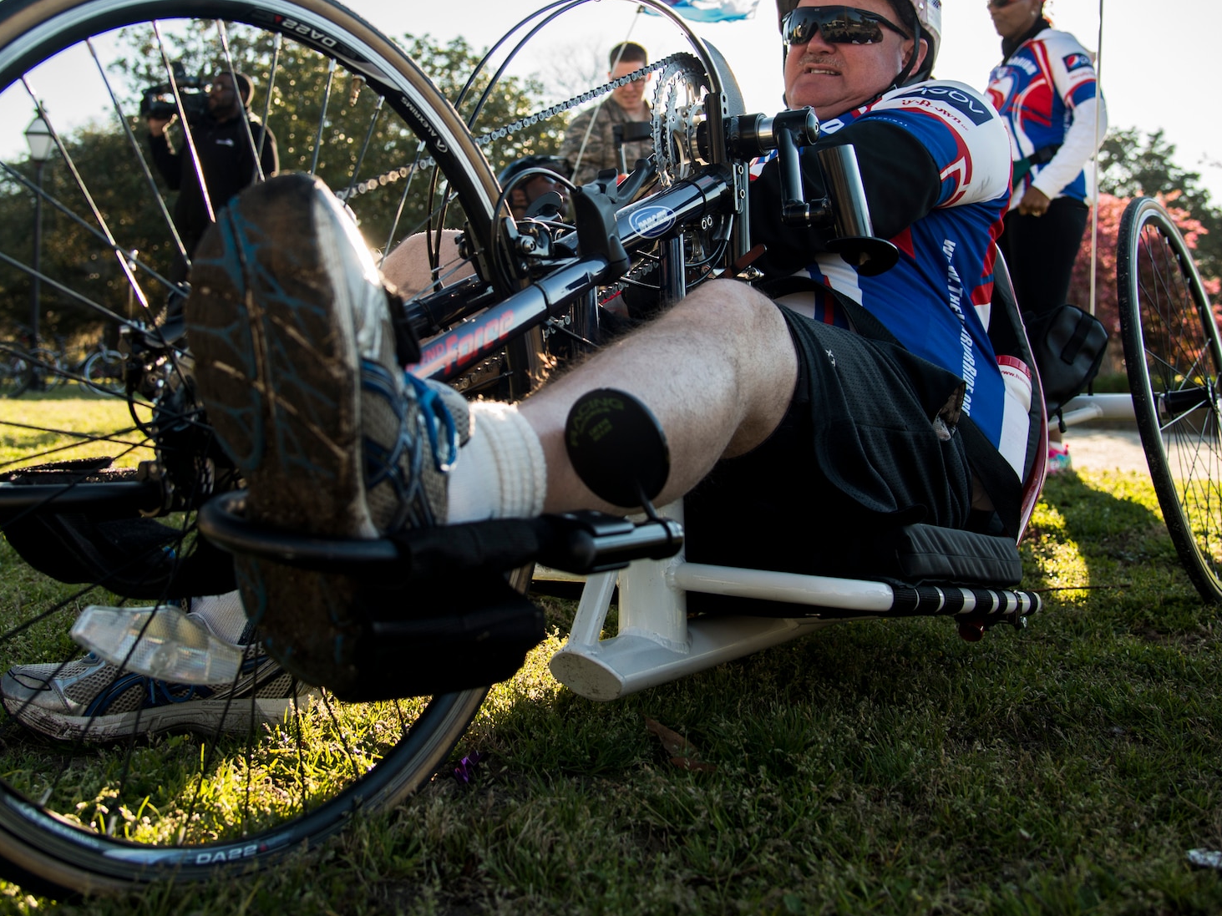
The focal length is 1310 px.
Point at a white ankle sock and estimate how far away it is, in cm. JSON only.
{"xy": [496, 468], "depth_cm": 95.2}
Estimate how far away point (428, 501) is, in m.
0.902
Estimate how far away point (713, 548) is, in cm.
132.8
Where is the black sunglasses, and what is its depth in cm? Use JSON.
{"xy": [837, 26], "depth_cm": 158.2}
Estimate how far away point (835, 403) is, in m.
1.163
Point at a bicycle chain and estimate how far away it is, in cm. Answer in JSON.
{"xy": [551, 113], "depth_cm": 132.3}
